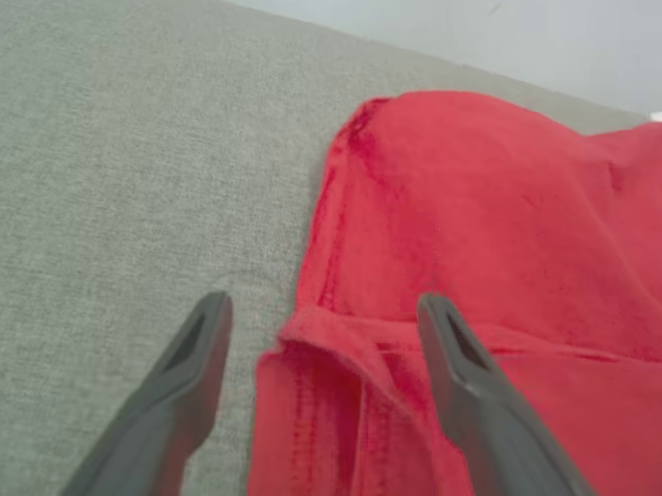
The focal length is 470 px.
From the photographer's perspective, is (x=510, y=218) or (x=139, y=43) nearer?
(x=510, y=218)

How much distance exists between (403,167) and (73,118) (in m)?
0.134

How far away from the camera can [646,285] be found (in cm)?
18.9

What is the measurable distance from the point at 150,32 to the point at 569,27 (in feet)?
1.515

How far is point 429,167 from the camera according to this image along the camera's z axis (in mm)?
194

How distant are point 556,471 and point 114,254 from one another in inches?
5.30

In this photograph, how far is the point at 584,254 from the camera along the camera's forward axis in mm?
177

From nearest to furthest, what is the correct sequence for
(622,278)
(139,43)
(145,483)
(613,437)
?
(145,483), (613,437), (622,278), (139,43)

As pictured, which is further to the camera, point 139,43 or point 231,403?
point 139,43

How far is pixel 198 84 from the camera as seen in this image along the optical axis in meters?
0.223

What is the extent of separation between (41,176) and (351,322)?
12.0cm

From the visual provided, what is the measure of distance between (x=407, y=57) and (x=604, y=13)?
0.331 metres

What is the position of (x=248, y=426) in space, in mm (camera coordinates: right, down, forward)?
(-23, 50, 126)

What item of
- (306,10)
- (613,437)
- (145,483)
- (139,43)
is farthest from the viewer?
(306,10)

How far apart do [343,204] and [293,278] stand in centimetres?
4.2

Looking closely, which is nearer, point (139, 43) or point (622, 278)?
point (622, 278)

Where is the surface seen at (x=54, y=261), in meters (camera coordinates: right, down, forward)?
(-0.086, 0.004, 0.140)

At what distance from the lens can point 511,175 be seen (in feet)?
0.623

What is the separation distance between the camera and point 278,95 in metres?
0.234

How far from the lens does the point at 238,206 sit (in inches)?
6.87

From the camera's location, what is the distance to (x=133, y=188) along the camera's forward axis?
0.167 metres

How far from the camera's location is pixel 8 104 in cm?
18.3

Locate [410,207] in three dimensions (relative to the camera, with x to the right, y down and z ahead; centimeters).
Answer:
(3.1, -1.6, 18.6)
